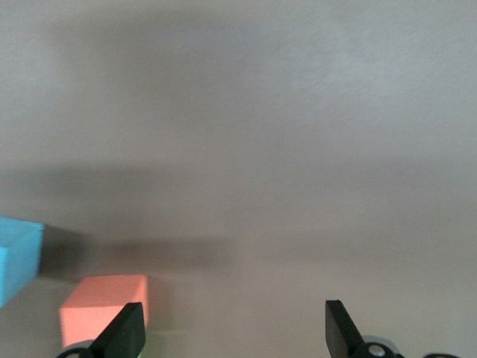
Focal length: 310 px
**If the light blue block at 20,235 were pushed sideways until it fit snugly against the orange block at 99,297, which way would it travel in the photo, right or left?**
Right

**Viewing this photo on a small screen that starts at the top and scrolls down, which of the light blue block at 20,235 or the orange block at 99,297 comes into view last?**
The orange block

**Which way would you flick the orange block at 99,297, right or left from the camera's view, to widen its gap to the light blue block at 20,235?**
Right

